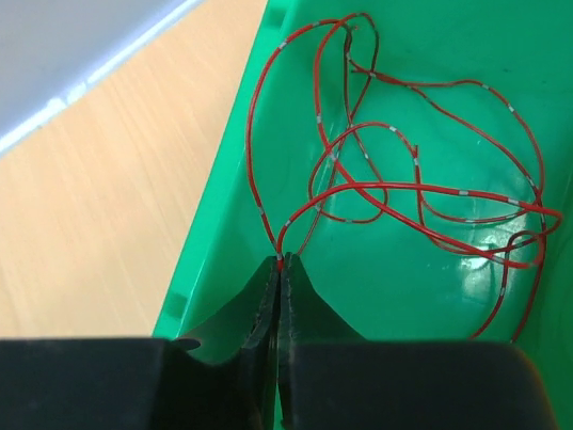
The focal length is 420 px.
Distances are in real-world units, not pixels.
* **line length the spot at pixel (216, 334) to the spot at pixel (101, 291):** 0.17 meters
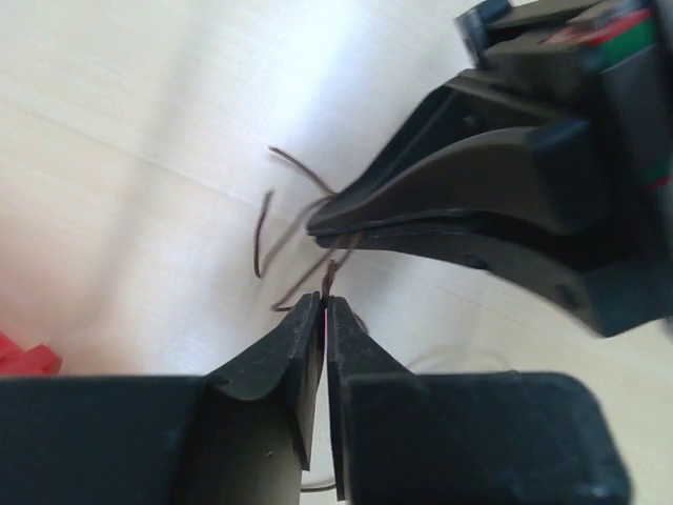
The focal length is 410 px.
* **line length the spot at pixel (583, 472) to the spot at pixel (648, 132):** 0.06 meters
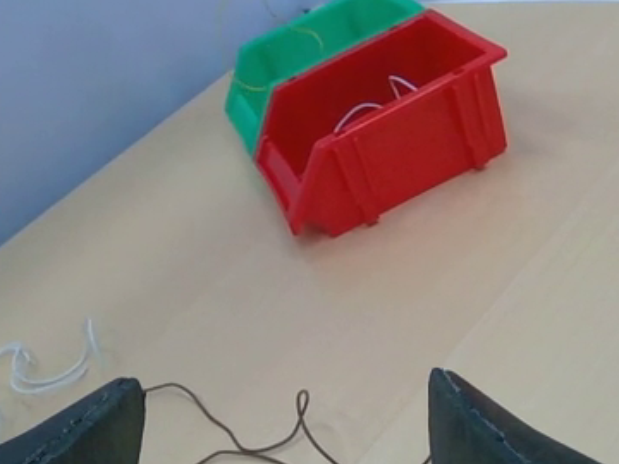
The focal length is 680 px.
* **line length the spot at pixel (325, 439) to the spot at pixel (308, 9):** 0.72 meters
